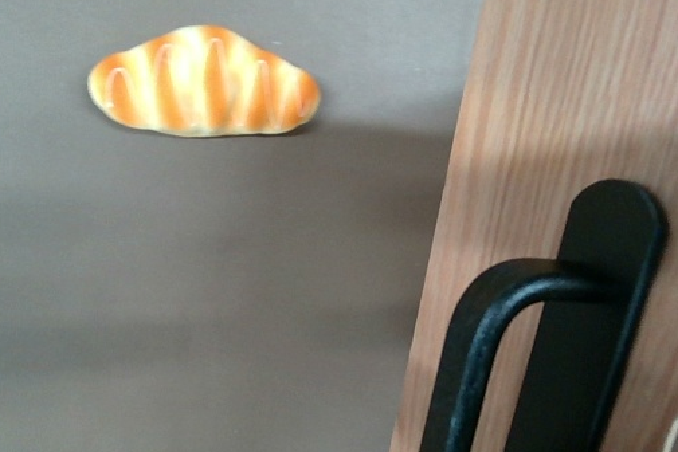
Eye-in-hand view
Let's figure out how wide the roll is. Give it in cm. Leave out the unit.
6.2
How long is the roll? Give it in cm. Leave out the unit.
13.5
How far are the roll at (204, 81) and the black bar handle at (481, 386) from each other? Give it in cm. Leave out the unit.
24.5
